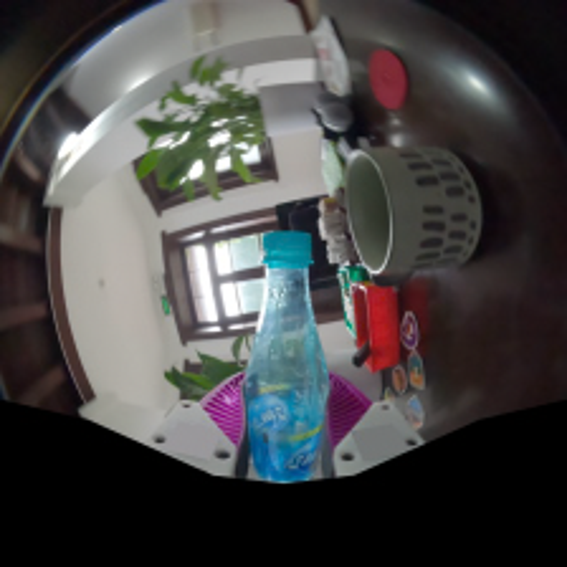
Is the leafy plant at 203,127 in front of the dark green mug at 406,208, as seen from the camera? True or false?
false
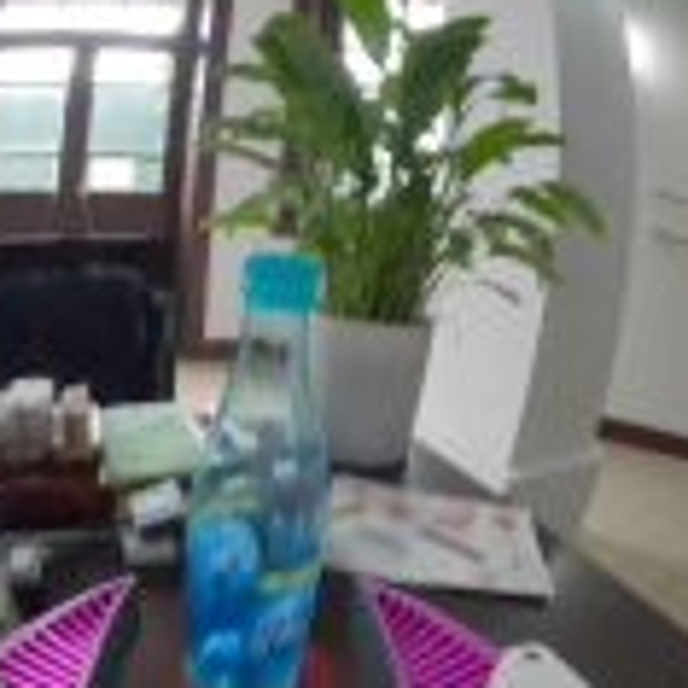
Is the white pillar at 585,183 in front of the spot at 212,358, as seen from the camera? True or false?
true
